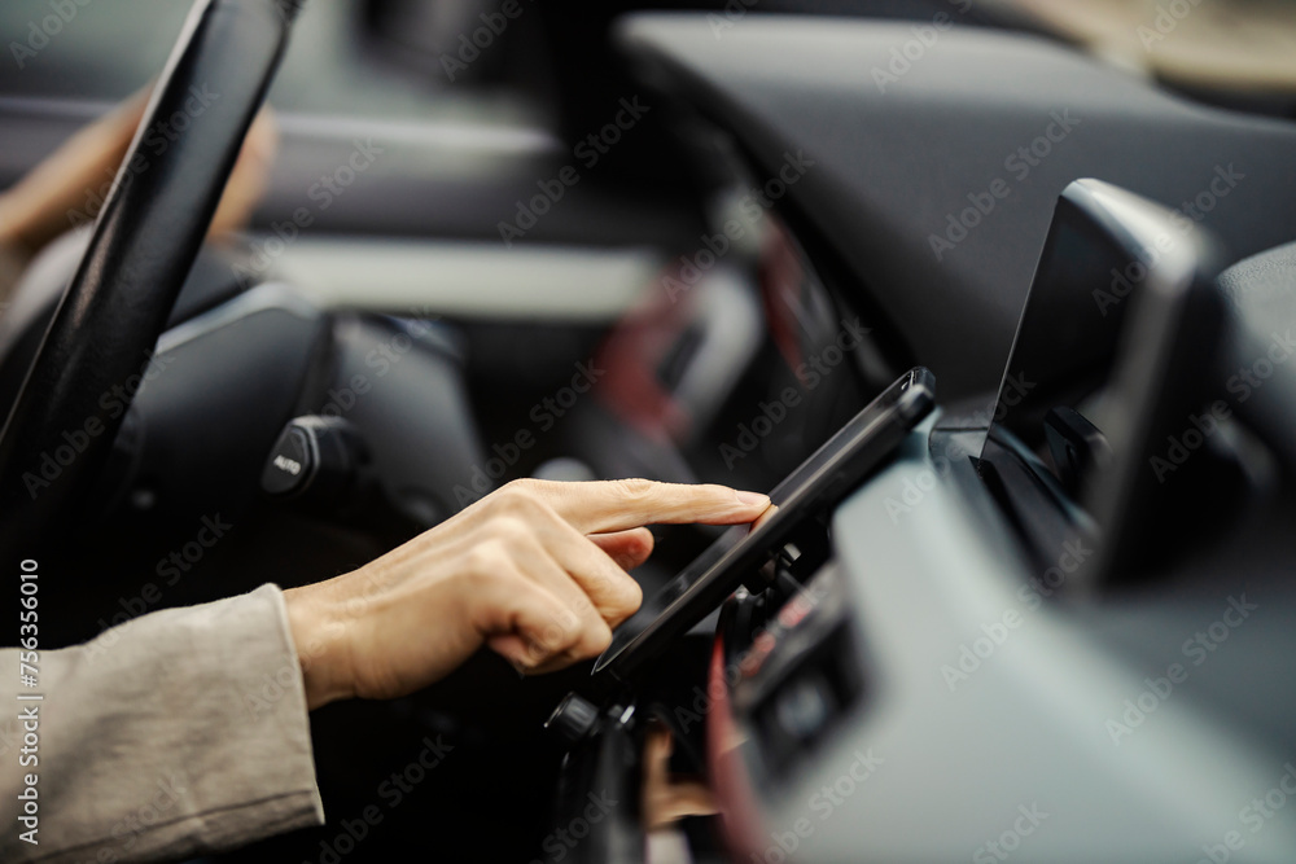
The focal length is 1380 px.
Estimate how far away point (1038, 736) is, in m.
0.380
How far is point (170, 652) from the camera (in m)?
0.483
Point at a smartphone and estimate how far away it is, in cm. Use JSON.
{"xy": [773, 525], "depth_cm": 47.1}
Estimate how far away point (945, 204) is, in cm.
66.2
